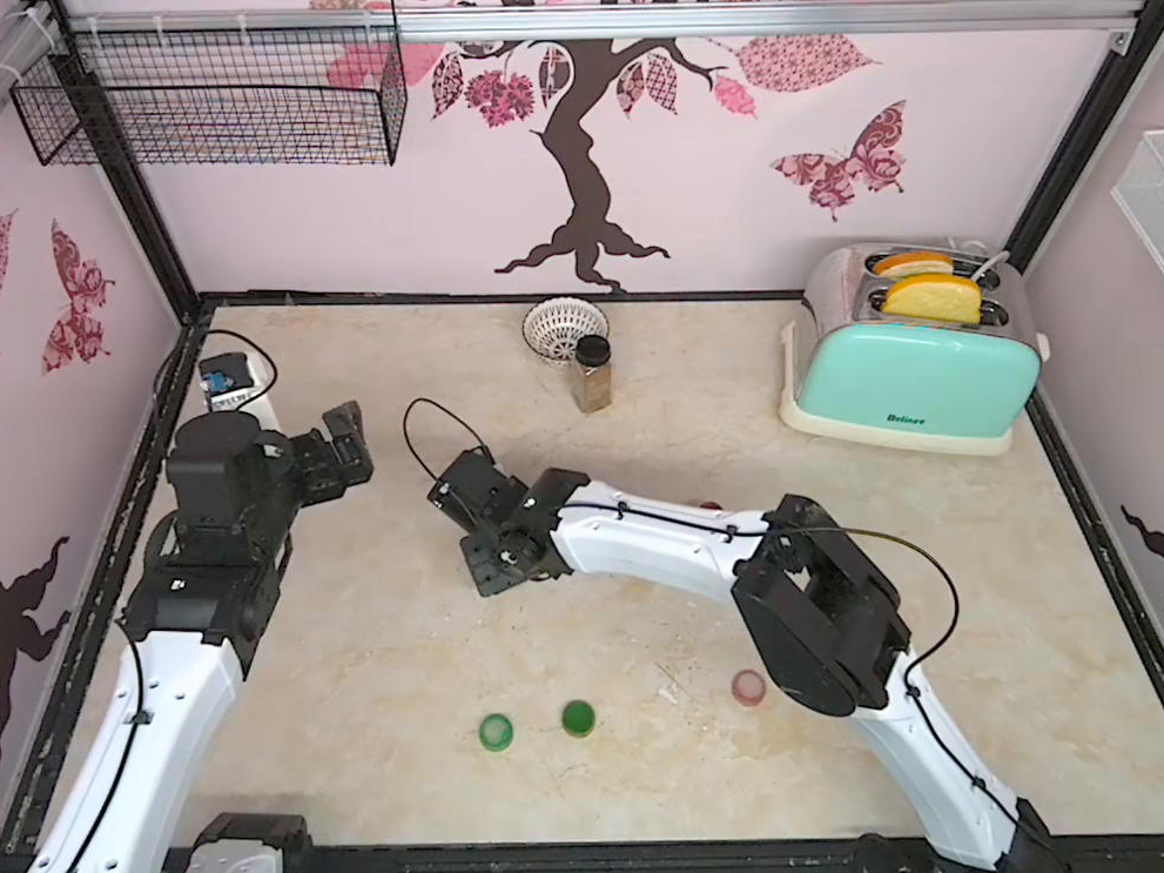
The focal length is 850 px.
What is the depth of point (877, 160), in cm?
111.6
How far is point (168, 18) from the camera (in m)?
0.927
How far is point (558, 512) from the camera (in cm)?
69.4
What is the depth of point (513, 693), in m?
0.878
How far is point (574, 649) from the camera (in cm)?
90.6
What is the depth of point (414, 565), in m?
0.976
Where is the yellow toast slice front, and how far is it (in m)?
(946, 299), 0.953 m
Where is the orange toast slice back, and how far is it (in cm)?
(903, 263), 98.5 cm
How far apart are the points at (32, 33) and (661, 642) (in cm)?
90.1
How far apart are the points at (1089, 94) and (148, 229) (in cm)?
119.2
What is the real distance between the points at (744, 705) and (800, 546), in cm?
33.1
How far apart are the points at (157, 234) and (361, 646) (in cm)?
62.3
